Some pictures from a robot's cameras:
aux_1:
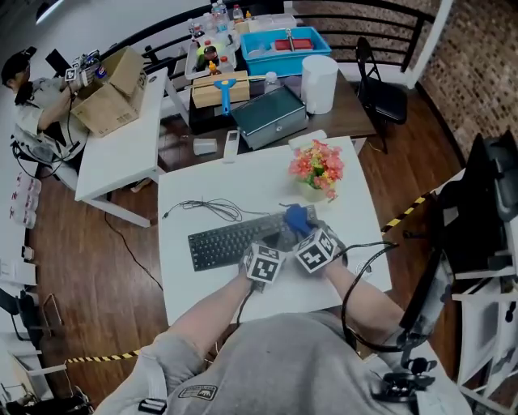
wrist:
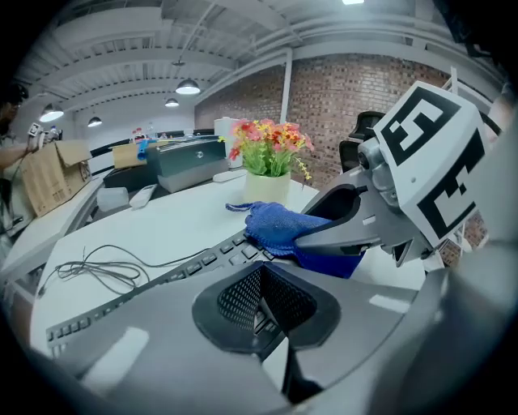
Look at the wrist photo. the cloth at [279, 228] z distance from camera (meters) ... 0.138
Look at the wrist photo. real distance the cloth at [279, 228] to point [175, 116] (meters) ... 5.958
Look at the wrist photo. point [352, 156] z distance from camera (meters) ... 0.690
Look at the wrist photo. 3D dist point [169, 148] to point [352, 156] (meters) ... 0.981
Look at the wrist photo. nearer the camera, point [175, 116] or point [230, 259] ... point [230, 259]
